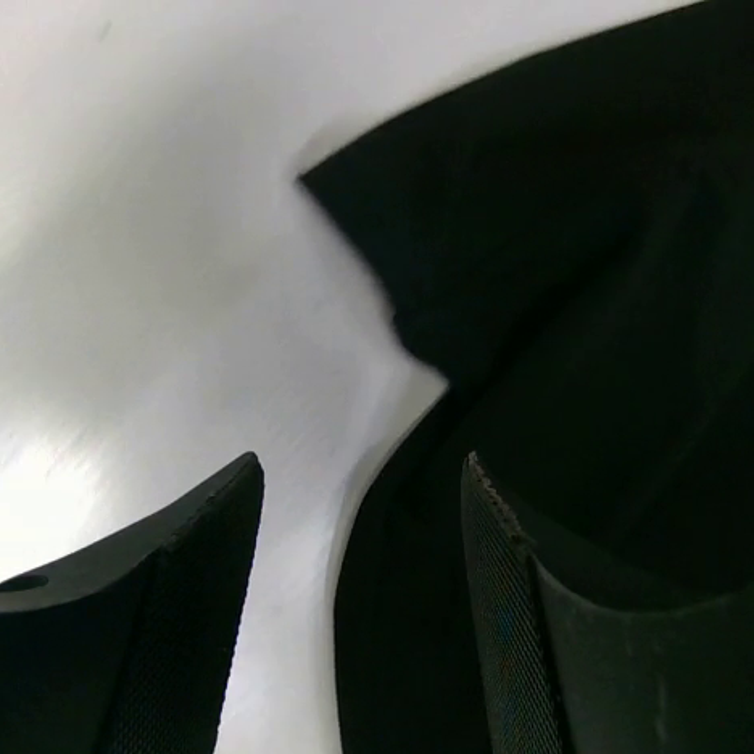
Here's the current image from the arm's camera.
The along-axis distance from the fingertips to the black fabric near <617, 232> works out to 0.137 m.
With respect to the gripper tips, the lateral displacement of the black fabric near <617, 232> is 0.102 m to the right.
